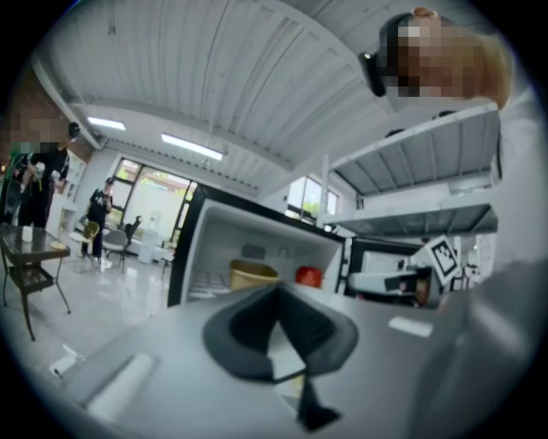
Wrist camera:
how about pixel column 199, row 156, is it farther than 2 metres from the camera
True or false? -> True.
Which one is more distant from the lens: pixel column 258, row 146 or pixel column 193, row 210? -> Pixel column 258, row 146.
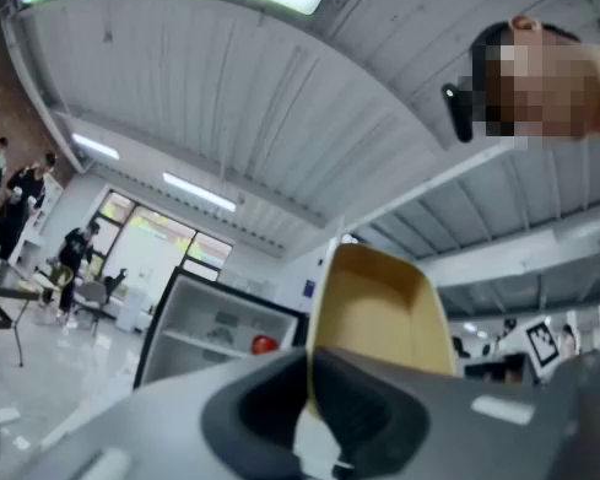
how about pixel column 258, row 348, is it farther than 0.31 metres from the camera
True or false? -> True.
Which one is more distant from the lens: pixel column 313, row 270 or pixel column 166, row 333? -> Pixel column 313, row 270.
